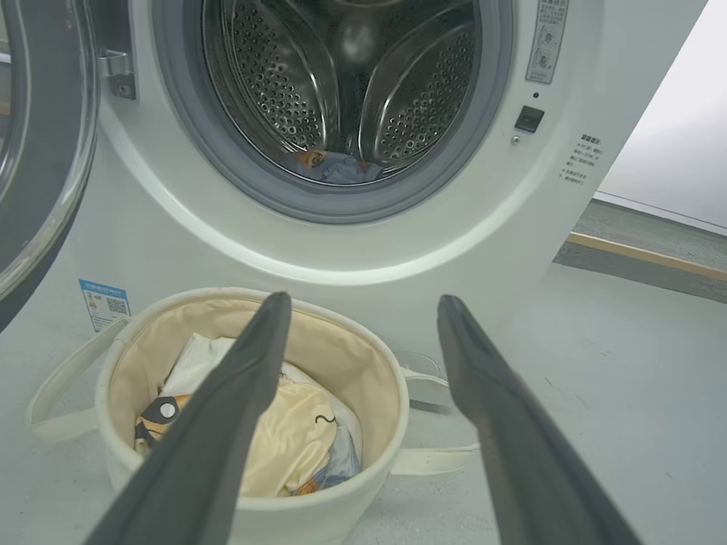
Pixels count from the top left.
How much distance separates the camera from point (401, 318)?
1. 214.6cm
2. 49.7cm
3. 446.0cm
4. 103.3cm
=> 2
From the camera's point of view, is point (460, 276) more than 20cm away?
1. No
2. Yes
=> 2
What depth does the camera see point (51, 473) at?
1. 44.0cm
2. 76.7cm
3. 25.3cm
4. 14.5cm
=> 1
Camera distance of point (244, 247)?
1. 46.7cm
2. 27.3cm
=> 1
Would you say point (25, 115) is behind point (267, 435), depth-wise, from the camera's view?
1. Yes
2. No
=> 2
